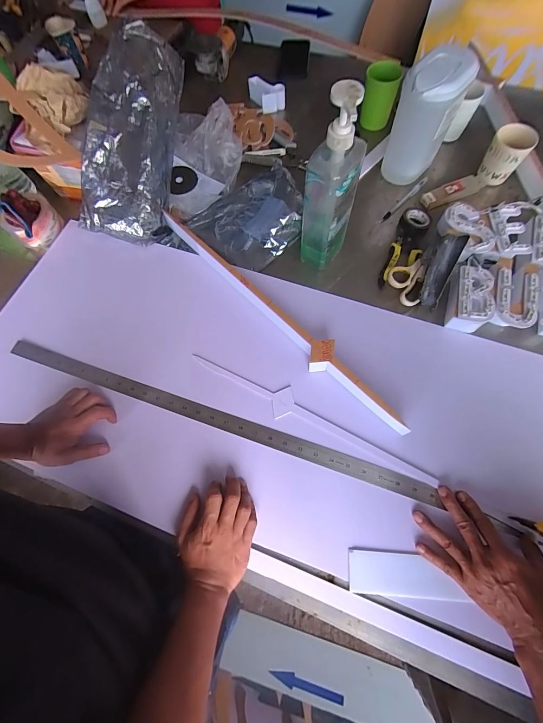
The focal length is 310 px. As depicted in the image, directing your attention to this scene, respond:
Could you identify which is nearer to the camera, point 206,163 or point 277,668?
point 206,163

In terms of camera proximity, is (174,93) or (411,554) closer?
(411,554)

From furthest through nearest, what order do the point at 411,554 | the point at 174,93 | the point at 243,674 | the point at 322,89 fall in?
1. the point at 243,674
2. the point at 322,89
3. the point at 174,93
4. the point at 411,554

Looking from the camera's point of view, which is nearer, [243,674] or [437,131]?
[437,131]

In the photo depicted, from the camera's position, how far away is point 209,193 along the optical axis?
2.343 ft

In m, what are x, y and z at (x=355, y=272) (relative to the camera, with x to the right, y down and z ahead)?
(0.167, -0.176, 0.622)

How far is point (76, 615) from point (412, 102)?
32.12 inches

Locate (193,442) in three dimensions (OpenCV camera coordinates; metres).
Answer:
(-0.128, 0.133, 0.513)

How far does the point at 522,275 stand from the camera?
0.559 m

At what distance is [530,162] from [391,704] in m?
1.470

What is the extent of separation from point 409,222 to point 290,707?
1405 mm

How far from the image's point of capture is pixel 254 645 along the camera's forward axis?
1.019 meters

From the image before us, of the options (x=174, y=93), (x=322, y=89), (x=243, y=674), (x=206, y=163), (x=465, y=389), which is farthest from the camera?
(x=243, y=674)

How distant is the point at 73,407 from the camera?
0.503 metres

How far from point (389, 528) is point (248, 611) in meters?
0.914

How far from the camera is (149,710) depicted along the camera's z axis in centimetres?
29.7

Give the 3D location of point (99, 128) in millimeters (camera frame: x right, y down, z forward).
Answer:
(-328, -445, 600)

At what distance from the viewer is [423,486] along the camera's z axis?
18.64 inches

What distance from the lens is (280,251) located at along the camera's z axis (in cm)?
64.0

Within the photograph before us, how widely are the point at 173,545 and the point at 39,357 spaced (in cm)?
41.4

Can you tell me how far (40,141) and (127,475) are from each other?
2.182ft

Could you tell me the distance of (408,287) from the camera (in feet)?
1.906

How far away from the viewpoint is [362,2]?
173.0 cm
